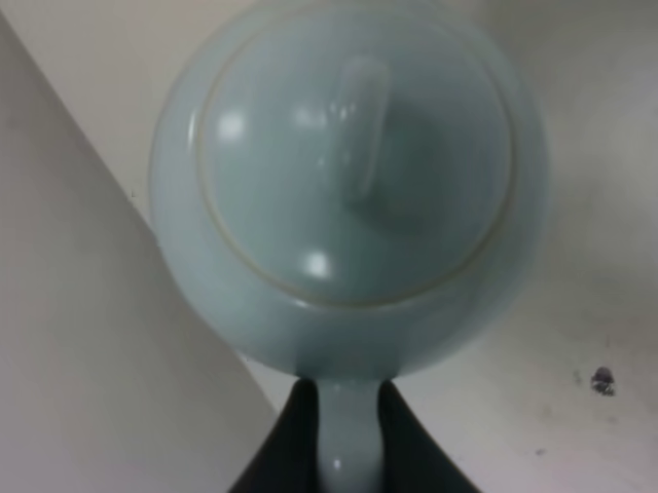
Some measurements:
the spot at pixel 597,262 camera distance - 22.3 cm
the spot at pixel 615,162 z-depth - 20.4 cm
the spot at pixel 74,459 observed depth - 32.9 cm
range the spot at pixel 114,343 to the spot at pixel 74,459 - 6.2 cm
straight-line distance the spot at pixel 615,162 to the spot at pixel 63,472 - 29.8 cm
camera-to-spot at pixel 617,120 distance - 19.7 cm
